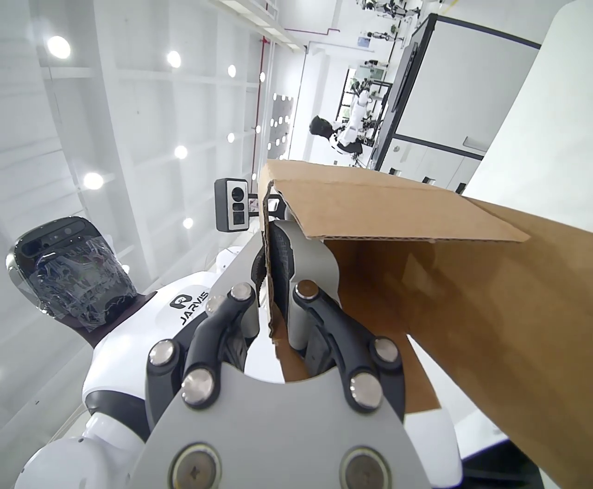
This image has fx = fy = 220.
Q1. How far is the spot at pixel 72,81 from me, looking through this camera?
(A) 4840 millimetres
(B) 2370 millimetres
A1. (B)

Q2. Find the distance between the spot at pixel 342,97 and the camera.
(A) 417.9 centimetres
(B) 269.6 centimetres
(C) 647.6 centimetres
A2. (C)

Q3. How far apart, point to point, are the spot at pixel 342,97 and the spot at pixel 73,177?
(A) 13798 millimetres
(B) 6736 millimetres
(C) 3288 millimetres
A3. (B)

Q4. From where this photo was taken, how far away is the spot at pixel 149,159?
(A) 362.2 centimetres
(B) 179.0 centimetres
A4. (A)

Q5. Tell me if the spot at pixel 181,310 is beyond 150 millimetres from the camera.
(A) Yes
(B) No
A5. (A)

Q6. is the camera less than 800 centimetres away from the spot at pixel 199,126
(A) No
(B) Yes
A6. (B)

